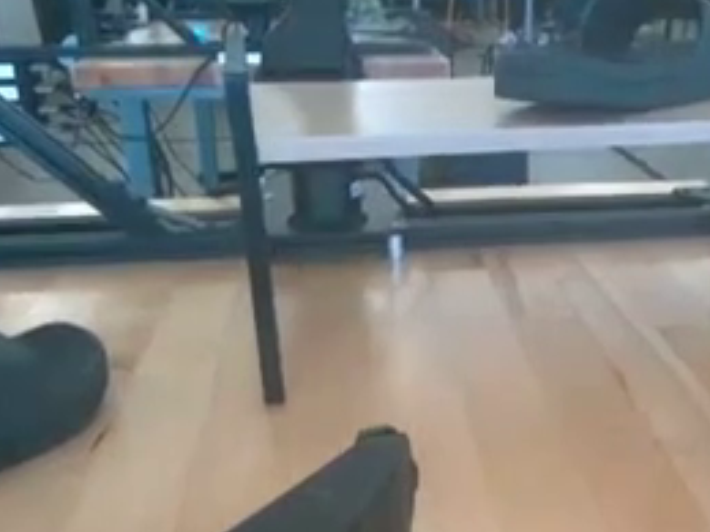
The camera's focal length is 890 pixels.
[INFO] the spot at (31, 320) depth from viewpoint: 0.65m
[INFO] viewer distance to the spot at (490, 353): 0.55m
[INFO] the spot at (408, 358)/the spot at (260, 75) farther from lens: The spot at (260, 75)
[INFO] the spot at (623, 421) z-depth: 0.46m
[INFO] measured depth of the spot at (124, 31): 2.05m
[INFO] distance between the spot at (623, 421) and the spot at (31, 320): 0.41m
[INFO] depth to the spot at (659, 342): 0.55m
